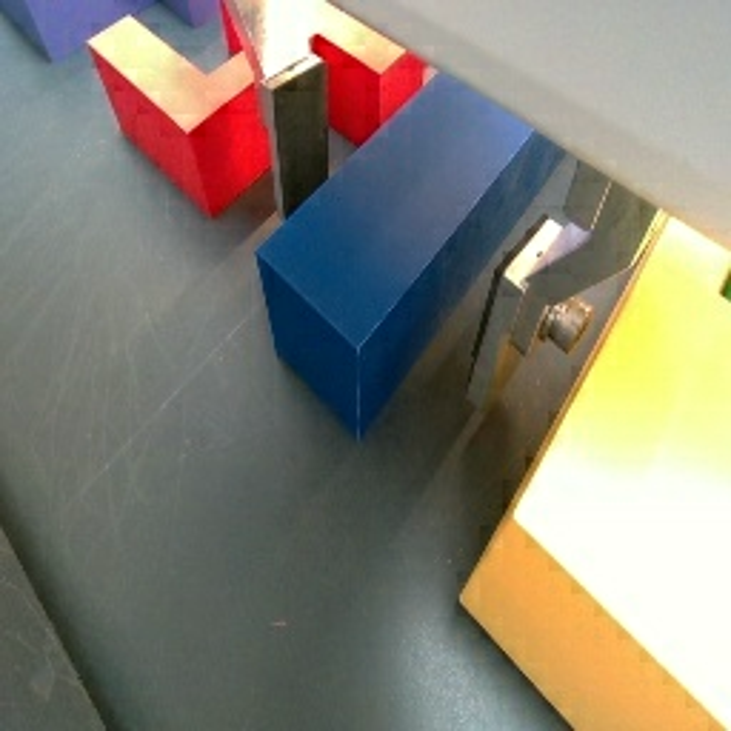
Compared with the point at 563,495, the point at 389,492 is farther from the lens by 57 millimeters.
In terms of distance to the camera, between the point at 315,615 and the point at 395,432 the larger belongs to the point at 395,432.
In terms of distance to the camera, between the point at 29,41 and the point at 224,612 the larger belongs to the point at 29,41.
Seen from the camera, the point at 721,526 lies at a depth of 71 millimeters.
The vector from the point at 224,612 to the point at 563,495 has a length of 88 millimeters.
